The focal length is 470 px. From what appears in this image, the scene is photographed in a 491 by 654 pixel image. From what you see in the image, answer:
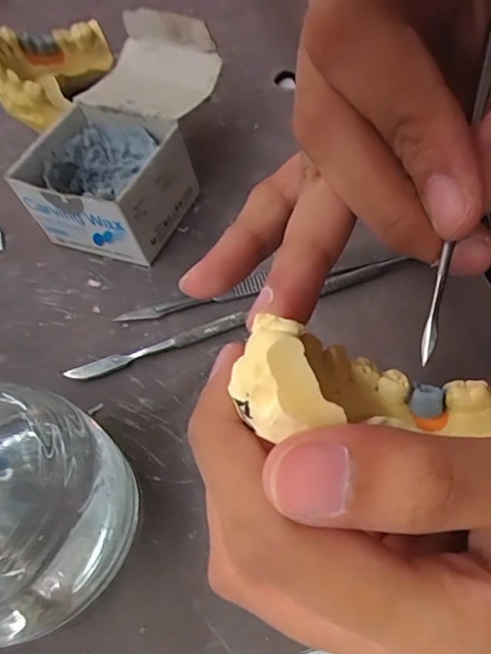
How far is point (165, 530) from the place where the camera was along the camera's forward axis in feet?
0.519

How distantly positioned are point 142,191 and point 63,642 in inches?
6.75

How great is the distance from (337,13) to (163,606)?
0.159 meters

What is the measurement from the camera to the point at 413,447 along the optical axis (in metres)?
0.073

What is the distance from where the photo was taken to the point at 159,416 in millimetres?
186

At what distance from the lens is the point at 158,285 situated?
0.750 feet

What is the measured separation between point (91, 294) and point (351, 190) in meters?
0.156

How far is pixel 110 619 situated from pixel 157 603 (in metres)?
0.015

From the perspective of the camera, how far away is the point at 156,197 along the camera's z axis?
0.229m

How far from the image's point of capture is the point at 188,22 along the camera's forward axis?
0.255 metres

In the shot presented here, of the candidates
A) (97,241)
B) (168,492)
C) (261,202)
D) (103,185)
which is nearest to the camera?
(261,202)

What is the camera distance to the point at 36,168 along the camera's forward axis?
239 mm

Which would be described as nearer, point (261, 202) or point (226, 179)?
point (261, 202)

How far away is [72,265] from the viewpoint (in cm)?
24.5

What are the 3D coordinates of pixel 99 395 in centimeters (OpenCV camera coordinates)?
(-5.6, 3.0, 19.7)

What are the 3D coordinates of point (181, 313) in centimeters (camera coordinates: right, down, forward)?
(-2.6, -0.2, 21.5)

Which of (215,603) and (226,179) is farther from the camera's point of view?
(226,179)

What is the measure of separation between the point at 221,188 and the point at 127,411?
0.132 metres

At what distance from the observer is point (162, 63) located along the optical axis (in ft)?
0.876

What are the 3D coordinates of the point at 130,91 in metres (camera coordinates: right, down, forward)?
(-0.049, -0.104, 0.257)

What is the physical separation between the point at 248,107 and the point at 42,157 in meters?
0.116

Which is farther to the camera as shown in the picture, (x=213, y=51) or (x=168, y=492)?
(x=213, y=51)

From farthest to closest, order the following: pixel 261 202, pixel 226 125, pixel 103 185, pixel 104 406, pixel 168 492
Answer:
pixel 226 125 → pixel 103 185 → pixel 104 406 → pixel 168 492 → pixel 261 202
